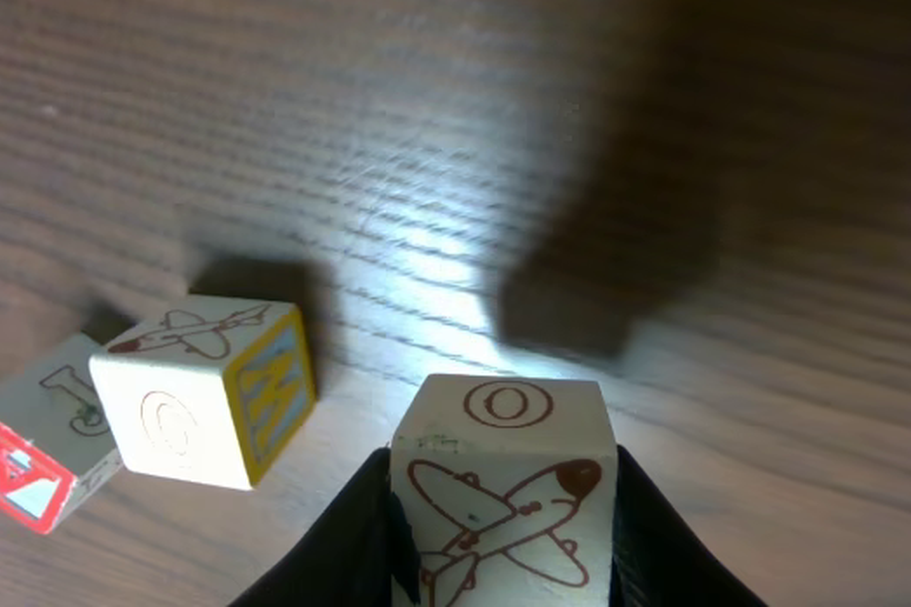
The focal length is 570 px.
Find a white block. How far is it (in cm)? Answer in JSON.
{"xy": [202, 374], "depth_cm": 10.7}
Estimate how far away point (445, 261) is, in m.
0.118
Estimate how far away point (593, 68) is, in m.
0.097
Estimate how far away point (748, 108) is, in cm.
9.4
